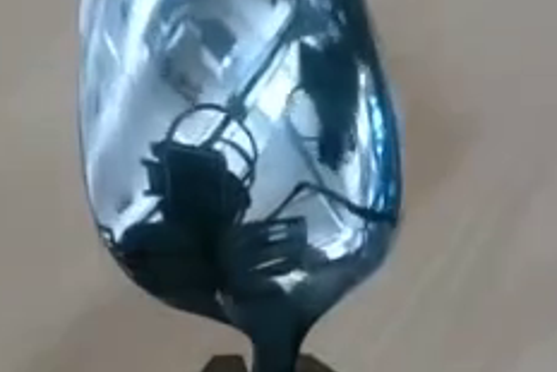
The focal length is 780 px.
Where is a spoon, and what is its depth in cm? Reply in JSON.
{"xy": [236, 109], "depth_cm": 9.0}
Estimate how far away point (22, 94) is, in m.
0.17
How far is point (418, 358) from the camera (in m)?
0.21
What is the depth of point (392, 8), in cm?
20.2
